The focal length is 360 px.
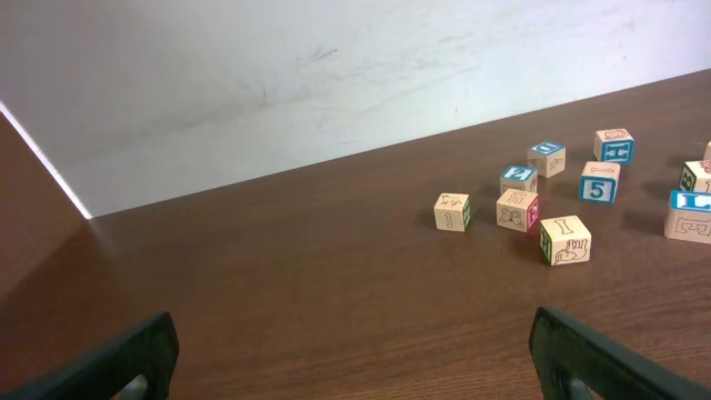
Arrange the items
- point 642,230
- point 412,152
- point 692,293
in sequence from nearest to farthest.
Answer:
1. point 692,293
2. point 642,230
3. point 412,152

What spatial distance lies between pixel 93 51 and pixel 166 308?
1.346 ft

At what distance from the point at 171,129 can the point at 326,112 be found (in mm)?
259

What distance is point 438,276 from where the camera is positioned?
1.117 ft

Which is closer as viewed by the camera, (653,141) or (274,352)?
(274,352)

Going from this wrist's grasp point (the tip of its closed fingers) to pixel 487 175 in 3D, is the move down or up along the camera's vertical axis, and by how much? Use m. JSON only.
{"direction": "up", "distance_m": 0.068}

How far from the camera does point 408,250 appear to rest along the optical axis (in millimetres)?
382

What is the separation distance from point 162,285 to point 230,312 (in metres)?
0.132

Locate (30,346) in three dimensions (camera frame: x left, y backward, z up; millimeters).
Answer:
(367, -403, -164)

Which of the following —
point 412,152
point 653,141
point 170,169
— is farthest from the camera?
point 170,169

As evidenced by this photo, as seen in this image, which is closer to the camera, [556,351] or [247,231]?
[556,351]

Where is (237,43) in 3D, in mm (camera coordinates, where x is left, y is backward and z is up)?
(178, -536, 235)

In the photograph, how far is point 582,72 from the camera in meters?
0.572

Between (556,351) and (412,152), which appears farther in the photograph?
(412,152)

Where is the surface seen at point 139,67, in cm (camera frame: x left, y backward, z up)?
(33.2, -54.6, 20.5)

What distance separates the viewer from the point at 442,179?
48.7cm

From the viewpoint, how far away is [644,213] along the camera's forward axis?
34.1 cm

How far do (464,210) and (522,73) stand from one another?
32.5 centimetres

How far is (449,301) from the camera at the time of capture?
0.312 m

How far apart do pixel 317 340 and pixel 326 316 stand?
2.6 centimetres

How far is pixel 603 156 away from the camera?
416 mm

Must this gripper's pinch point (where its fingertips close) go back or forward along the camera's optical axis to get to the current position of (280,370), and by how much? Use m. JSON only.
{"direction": "forward", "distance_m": 0.199}

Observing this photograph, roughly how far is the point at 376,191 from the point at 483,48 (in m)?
0.280

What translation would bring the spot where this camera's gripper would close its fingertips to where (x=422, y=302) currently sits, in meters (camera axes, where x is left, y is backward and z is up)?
(-0.060, -0.223, -0.056)

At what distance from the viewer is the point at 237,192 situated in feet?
2.025

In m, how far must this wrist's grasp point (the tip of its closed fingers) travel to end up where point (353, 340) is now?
0.223

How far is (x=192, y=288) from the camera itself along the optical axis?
16.48 inches
